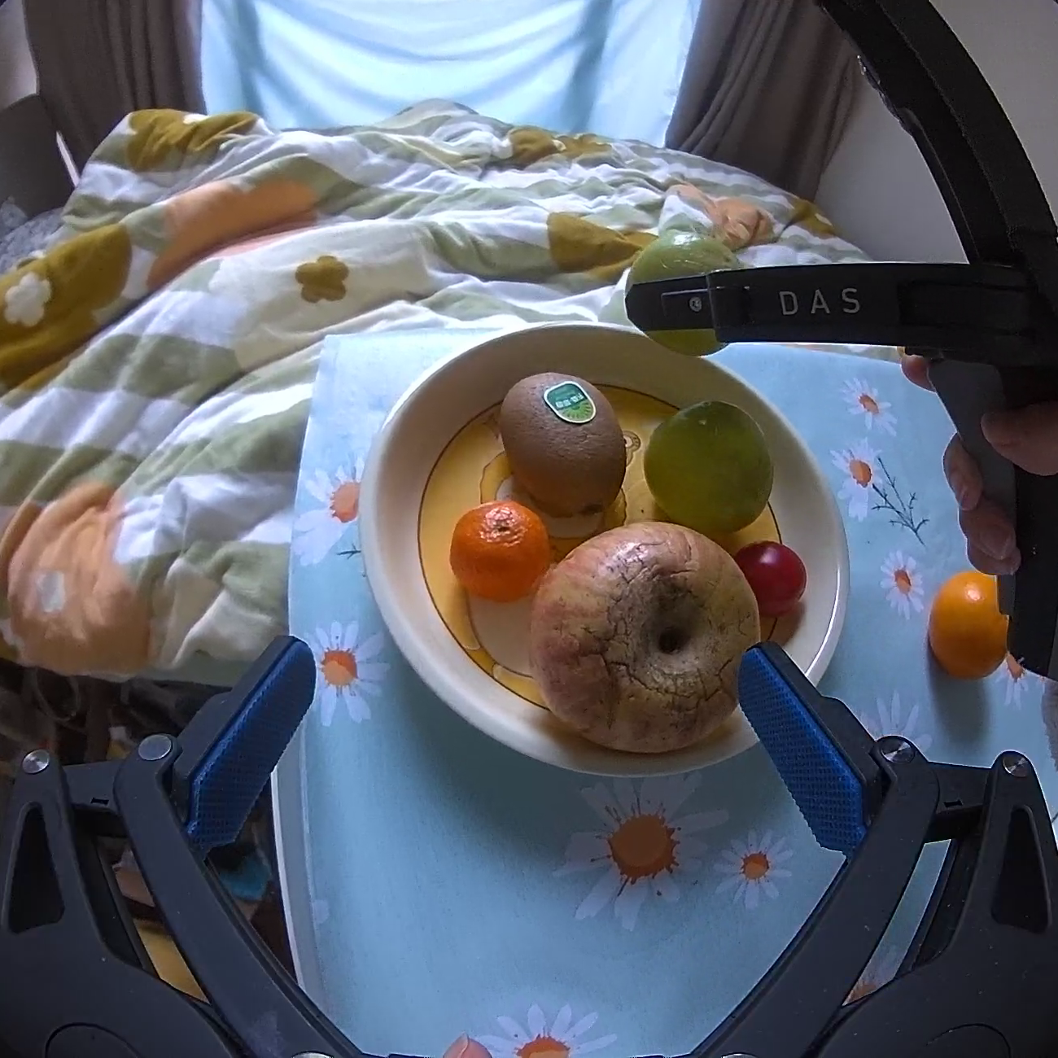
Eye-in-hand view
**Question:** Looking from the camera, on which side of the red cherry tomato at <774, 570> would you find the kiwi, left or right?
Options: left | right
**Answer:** left

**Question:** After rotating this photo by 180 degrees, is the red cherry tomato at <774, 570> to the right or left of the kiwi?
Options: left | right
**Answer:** left

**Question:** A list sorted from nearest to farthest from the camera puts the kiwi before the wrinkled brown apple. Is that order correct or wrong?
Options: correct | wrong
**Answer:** wrong

